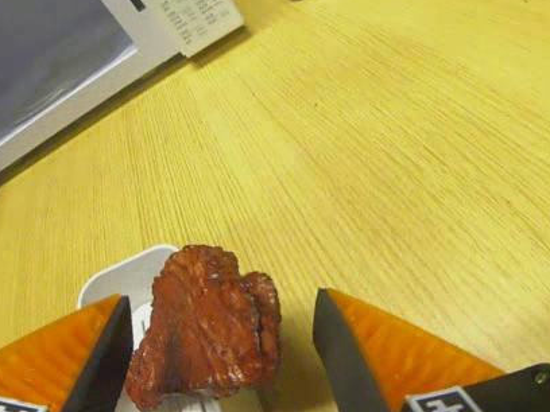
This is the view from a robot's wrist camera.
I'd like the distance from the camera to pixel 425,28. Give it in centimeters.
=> 29.7 cm
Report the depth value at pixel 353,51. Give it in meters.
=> 0.322 m
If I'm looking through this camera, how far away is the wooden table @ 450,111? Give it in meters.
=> 0.241 m
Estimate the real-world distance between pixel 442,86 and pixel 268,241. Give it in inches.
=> 6.0 in
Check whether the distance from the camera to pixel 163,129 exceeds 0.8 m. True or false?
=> false
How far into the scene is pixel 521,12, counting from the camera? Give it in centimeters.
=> 25.9 cm
